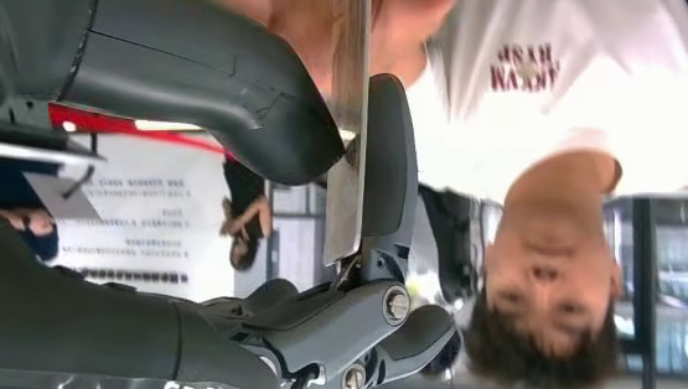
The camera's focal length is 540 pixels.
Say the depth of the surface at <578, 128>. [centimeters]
I'd estimate 79.4 centimeters.
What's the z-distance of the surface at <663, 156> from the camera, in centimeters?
Roughly 80.9 centimeters.
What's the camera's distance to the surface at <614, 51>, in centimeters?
Around 75.6 centimeters.
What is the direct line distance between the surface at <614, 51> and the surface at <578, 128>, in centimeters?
roughly 11.6 centimeters
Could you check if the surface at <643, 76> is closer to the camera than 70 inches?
yep
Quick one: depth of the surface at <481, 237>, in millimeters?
1631 millimeters.
